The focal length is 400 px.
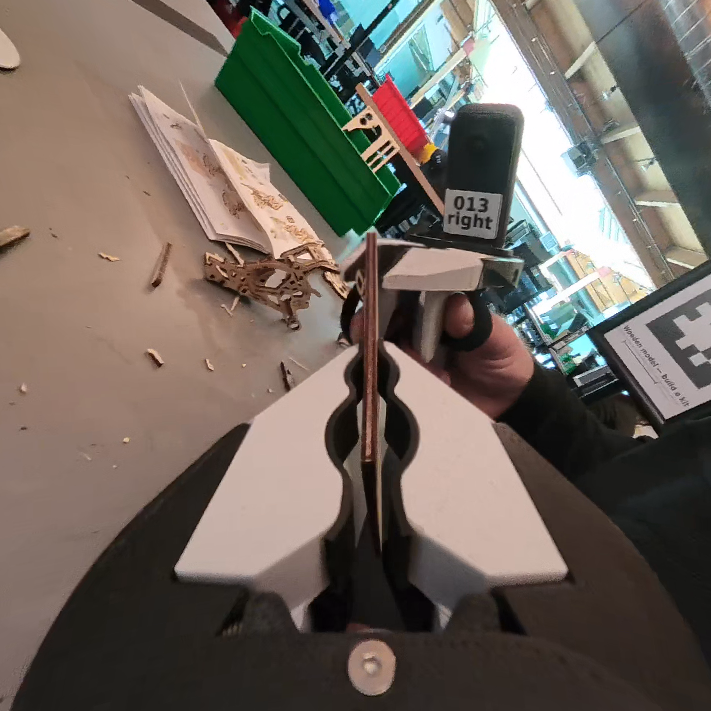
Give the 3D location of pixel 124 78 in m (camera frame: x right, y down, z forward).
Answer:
(-0.216, -0.258, 0.412)

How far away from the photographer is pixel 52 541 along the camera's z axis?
6.07 inches

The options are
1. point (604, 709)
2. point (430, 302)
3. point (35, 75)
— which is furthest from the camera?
point (35, 75)

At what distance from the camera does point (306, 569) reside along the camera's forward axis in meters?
0.065

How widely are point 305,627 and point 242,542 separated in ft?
0.608

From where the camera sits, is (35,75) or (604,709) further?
(35,75)

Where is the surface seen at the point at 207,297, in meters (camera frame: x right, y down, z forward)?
(-0.111, -0.042, 0.313)

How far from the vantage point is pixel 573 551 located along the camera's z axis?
0.205ft

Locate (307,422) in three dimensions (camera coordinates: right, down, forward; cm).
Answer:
(-1.1, 1.6, 9.5)

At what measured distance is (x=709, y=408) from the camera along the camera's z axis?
0.632 m

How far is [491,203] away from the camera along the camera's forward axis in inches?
10.85

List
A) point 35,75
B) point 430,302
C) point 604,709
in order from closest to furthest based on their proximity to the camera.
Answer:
point 604,709 < point 430,302 < point 35,75

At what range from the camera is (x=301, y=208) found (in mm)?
597

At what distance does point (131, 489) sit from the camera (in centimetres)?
18.7

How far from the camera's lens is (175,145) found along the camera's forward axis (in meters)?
0.387

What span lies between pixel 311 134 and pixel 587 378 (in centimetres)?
201.6

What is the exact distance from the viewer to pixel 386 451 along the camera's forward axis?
38.6 centimetres

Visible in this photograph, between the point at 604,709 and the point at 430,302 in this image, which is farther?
the point at 430,302

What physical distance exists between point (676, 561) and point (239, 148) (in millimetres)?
599

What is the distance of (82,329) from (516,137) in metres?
0.270

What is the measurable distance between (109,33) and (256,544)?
559 millimetres

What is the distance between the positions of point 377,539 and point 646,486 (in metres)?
0.261
